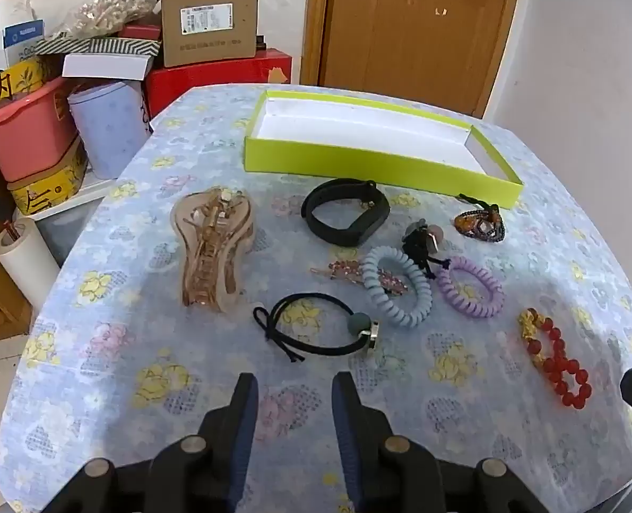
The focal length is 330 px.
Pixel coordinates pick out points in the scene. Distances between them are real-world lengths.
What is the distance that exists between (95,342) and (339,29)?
1093 millimetres

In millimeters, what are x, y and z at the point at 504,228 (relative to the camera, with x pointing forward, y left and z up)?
(265, -174, 31)

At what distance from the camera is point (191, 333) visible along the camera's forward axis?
16.4 centimetres

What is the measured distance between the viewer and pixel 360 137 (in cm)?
36.1

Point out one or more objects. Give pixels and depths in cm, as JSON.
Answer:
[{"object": "sparkly barrette", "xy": [353, 271], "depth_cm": 20.9}, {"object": "small dark clip", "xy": [420, 243], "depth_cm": 22.0}, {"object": "round charm", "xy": [319, 331], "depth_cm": 17.6}]

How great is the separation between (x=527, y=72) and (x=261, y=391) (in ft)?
5.425

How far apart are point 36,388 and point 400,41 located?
4.229 ft

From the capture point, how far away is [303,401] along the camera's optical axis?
146 millimetres

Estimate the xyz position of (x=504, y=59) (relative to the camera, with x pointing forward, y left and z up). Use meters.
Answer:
(1.122, -0.877, 0.941)

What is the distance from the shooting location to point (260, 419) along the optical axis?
0.448 feet

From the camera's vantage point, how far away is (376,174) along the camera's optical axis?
0.287 metres

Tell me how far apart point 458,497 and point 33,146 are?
905 mm

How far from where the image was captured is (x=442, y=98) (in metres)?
1.212

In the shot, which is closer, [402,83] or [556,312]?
[556,312]

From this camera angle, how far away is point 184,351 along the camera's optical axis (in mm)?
156

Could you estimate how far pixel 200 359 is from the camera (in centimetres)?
15.4

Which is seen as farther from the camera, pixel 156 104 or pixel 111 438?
pixel 156 104

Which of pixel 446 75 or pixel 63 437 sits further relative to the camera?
pixel 446 75
